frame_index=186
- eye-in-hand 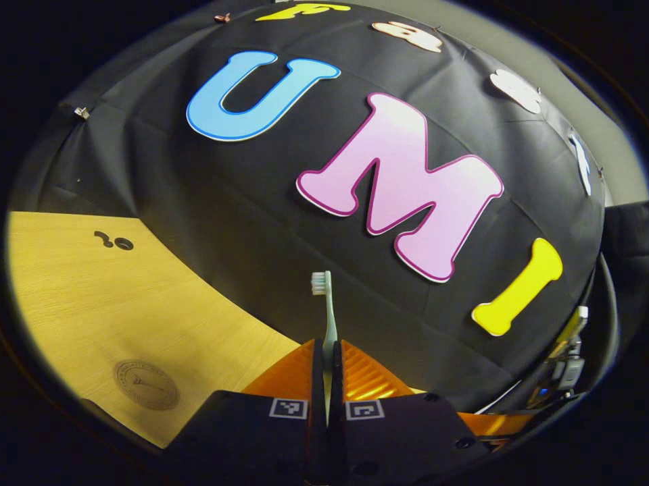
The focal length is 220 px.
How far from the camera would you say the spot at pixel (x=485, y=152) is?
about 33.6 cm
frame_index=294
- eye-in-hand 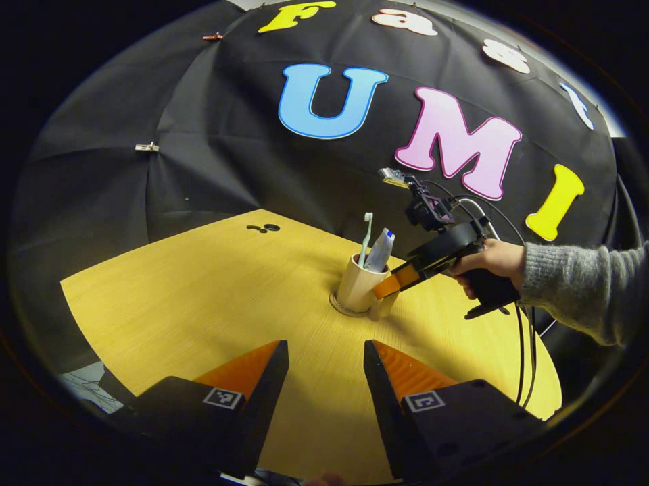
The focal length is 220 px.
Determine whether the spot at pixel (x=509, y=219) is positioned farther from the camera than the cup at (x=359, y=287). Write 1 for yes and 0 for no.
1
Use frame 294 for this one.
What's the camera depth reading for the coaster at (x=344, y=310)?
about 39.2 cm
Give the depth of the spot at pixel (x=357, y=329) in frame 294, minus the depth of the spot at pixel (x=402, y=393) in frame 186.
28.6 cm
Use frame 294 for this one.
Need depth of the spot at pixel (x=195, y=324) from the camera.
about 26.0 cm
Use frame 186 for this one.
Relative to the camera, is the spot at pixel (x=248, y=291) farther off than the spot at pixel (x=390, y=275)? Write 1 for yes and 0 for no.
1
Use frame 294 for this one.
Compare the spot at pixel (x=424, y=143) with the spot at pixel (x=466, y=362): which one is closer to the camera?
the spot at pixel (x=466, y=362)
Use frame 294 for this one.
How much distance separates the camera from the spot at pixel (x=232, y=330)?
about 27.9 cm
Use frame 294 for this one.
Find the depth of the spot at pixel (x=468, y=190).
about 51.3 cm
